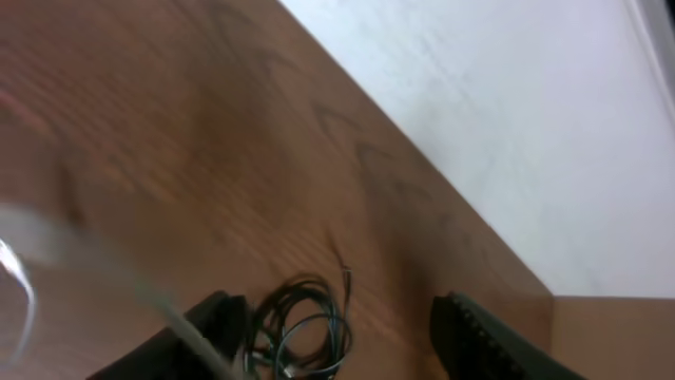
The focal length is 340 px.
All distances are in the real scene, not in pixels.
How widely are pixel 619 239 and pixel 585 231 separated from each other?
6.1cm

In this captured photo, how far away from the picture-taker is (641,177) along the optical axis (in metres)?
0.548

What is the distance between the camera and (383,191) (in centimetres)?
58.5

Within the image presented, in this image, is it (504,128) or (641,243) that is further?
(641,243)

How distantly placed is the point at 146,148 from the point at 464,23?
0.415m

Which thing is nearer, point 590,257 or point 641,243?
point 641,243

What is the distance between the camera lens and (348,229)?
519 millimetres

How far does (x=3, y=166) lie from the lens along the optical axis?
0.933ft

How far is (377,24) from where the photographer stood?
49.0cm

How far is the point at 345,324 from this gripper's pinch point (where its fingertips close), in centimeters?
41.1

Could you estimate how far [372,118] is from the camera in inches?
23.64

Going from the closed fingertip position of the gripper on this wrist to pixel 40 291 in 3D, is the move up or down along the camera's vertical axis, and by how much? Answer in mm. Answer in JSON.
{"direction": "down", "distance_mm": 52}

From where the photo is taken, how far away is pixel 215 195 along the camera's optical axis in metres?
0.397

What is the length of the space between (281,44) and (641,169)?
0.591 m

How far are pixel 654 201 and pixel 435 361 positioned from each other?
46.4 cm

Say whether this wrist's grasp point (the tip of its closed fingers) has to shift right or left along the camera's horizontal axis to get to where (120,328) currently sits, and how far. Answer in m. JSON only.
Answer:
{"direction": "left", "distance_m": 0.203}

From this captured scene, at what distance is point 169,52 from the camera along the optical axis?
392mm

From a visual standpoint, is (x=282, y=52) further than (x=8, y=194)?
Yes

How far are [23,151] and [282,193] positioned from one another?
0.257 m

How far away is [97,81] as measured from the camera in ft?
1.113

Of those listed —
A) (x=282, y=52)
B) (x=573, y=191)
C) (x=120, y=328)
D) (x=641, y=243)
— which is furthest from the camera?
(x=641, y=243)

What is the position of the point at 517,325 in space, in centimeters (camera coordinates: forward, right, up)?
(80.6, 42.0, -32.0)

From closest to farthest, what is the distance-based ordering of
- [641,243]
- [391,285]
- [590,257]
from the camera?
[391,285]
[641,243]
[590,257]

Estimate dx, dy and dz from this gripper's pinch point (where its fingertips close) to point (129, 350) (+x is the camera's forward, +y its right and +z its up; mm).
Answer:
(221, -196, -116)

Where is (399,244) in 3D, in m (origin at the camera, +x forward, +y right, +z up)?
(0.586, 0.101, -0.092)

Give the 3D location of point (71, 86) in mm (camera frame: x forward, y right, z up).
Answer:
(325, -257, 100)

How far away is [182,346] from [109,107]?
1.175 ft
